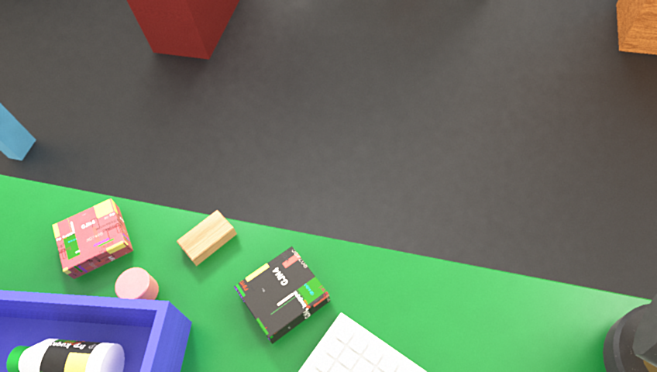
Between the bottle at x=67, y=357 and the surface at x=82, y=266, the one that comes first in depth is the bottle at x=67, y=357.
Between the box at x=91, y=239 and the surface at x=342, y=345, the one that comes first in depth is the surface at x=342, y=345.
Between the surface at x=334, y=46 and the cylinder at x=136, y=285, the one that comes first in depth is the cylinder at x=136, y=285.
Between the surface at x=263, y=123 and the surface at x=134, y=317, the one that comes first in depth is the surface at x=134, y=317.
